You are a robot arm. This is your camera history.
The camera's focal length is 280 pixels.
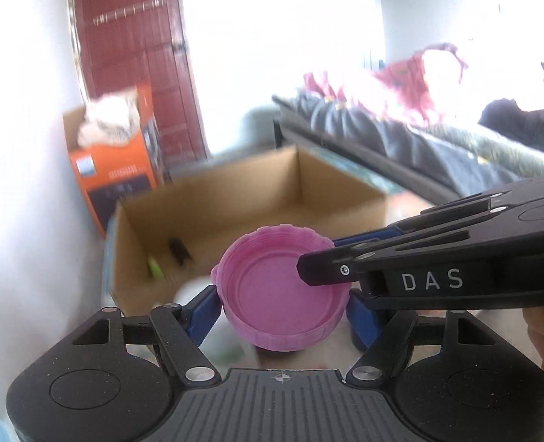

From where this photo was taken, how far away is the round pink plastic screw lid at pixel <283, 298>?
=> Looks like 5.3 inches.
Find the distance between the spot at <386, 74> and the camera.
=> It's roughly 41.9 inches from the lens.
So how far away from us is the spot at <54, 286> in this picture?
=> 32.6 inches, roughly.
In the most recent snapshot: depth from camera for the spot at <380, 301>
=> Somewhere near 3.3 inches.
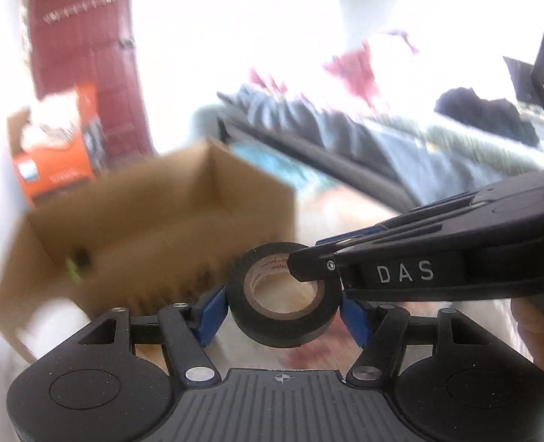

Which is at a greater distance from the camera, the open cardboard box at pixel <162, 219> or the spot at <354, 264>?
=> The open cardboard box at pixel <162, 219> sits farther back.
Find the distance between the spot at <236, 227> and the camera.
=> I'd estimate 8.9 inches.
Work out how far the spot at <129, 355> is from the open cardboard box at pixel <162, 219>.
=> Around 14.3 inches.
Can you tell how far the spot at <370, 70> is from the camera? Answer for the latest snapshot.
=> Looks like 27.0 inches.
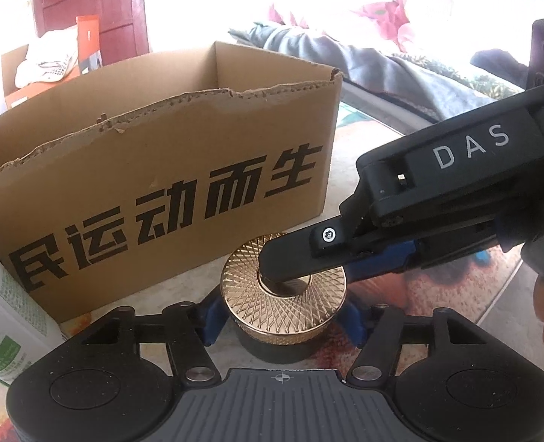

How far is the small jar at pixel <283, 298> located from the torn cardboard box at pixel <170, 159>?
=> Just about 3.0 inches.
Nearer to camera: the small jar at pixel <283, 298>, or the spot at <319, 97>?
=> The nearer one is the small jar at pixel <283, 298>.
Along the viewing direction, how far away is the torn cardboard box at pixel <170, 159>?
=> Estimated at 4.6 inches.
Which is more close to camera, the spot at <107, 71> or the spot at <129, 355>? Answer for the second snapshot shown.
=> I'd say the spot at <129, 355>.
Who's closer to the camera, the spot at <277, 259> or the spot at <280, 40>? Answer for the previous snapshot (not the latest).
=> The spot at <277, 259> sits closer.
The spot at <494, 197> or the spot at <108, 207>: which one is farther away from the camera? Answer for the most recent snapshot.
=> The spot at <108, 207> lies farther out.
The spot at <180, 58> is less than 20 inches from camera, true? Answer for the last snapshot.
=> yes
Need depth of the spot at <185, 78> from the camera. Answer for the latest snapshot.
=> It's about 10.8 inches away.
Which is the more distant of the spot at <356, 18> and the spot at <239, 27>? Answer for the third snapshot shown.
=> That would be the spot at <239, 27>.
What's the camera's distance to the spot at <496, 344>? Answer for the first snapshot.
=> The depth is 2.2 inches.
